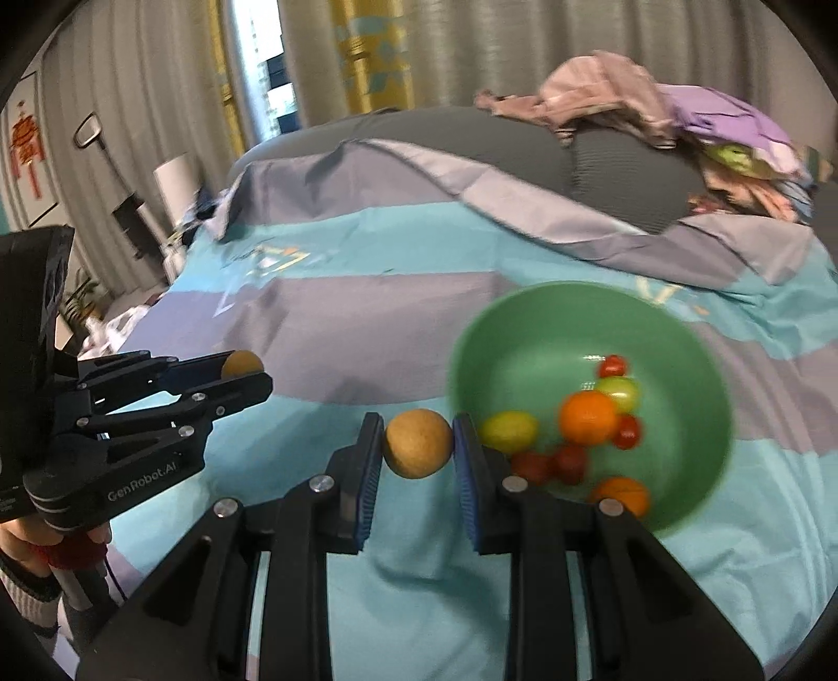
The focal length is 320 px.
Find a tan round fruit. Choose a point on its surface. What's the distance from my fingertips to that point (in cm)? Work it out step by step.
Where the fingertips would meet: at (423, 431), depth ≈ 12.9 cm
Tan round fruit: at (418, 442), depth ≈ 10.8 cm
Forward = object depth - fingertip depth = 10.8 - 12.9 = -2.1 cm
Right of the fingertips ≈ -0.2 cm
Down from the fingertips ≈ -0.2 cm
Total distance = √(forward² + right² + down²) = √((-2.1)² + (-0.2)² + (-0.2)²) = 2.1 cm
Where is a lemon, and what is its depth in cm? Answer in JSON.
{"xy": [509, 431], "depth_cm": 20.7}
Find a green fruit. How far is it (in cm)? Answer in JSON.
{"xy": [621, 393], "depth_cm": 21.4}
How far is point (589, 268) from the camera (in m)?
0.371
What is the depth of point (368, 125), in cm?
51.7
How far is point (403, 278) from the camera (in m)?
0.359
